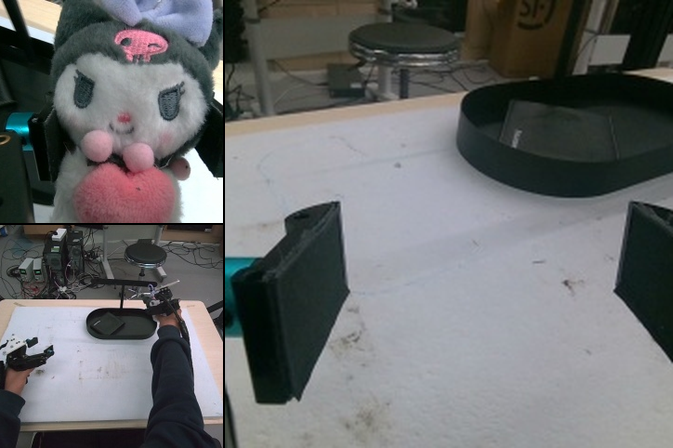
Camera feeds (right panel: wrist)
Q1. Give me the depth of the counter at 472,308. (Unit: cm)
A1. 20.5 cm

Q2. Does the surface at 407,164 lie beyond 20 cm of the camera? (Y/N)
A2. Y

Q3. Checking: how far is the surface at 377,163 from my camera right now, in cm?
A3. 31.2 cm

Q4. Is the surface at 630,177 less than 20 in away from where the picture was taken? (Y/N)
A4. Y

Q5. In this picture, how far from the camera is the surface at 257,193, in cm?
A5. 26.6 cm

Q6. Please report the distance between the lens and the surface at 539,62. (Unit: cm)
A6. 256.6 cm

